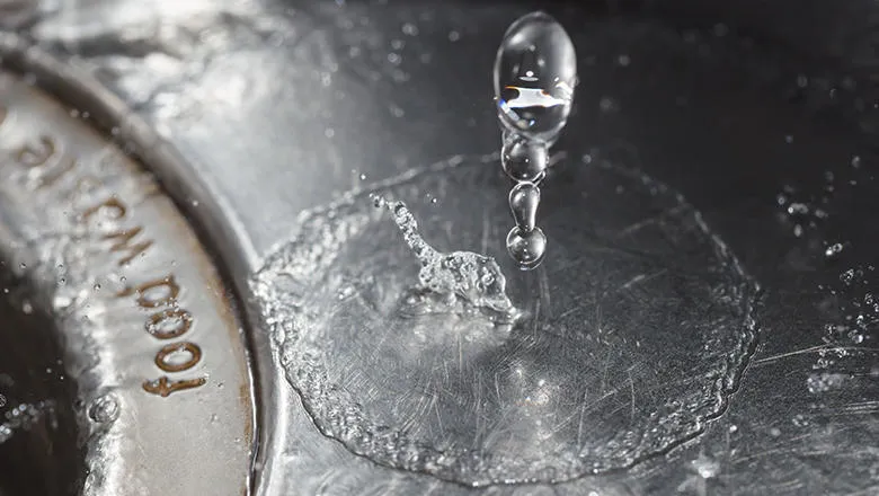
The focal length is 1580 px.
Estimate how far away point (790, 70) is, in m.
0.18
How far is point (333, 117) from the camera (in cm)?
17.6
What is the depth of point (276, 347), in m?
0.15
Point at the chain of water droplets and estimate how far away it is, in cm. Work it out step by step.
Position in the image: (531, 118)
Endpoints: (522, 267), (538, 12)
Size in pixels = √((538 - 522)² + (267 - 12)²) = 256 px
Real size ≈ 2.5 cm
Distance = focal length · real size / size in pixels = 1580 · 2.5 / 256 = 15.4 cm
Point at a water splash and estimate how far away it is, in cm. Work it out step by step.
Position in the image: (532, 359)
Endpoints: (265, 321), (752, 331)
Size in pixels = √((752 - 265)² + (331 - 321)²) = 487 px
Real size ≈ 4.5 cm
Distance = focal length · real size / size in pixels = 1580 · 4.5 / 487 = 14.6 cm
